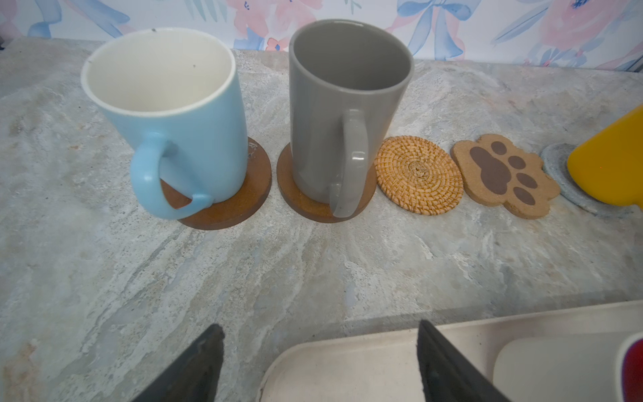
> Determine the left-right offset of the paw-shaped coaster at x=505, y=178 from the fingertips.
Right: 23 cm
> Determine the left-right offset of the brown disc coaster at x=228, y=212 from the fingertips.
Left: 8 cm
> Determine the left-right offset of the rattan coaster at x=418, y=172 from the fingertips.
Right: 12 cm
> Determine the left-right offset of the light blue cup at x=159, y=78 from the fingertips.
Left: 11 cm
> Determine the left-right offset of the grey cup at x=351, y=63 from the fingertips.
Right: 3 cm
> how far forward must the claw go to be level with the grey cup at x=351, y=63
15 cm
